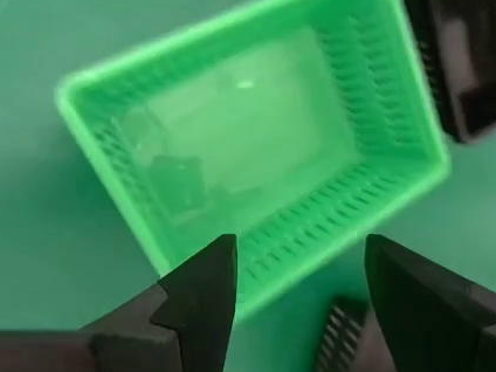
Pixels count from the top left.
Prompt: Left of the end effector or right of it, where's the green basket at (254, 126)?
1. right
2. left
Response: 2. left

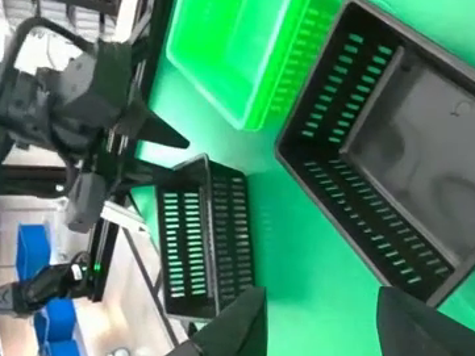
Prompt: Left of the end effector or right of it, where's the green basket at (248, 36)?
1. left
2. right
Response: 1. left

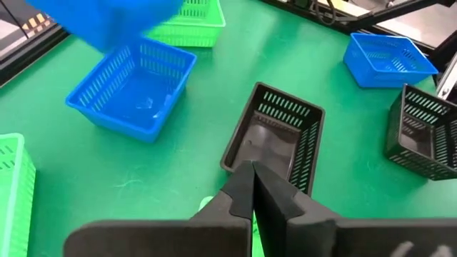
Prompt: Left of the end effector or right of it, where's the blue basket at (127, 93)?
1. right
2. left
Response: 2. left

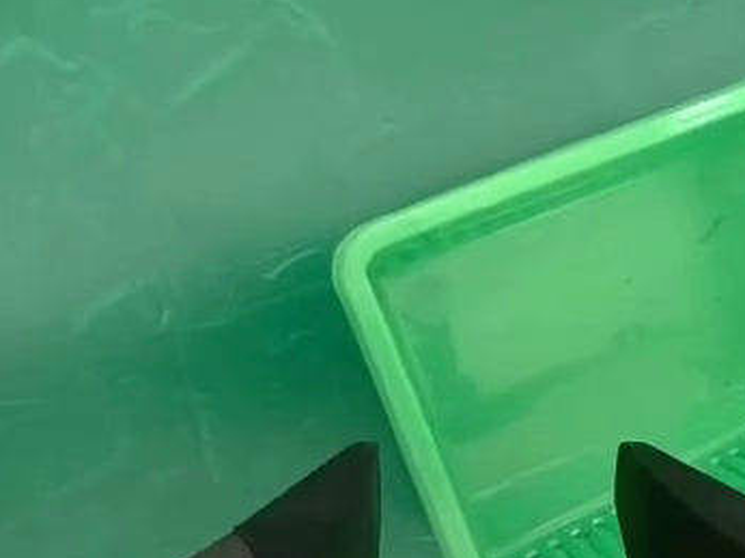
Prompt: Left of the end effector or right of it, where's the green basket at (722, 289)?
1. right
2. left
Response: 1. right

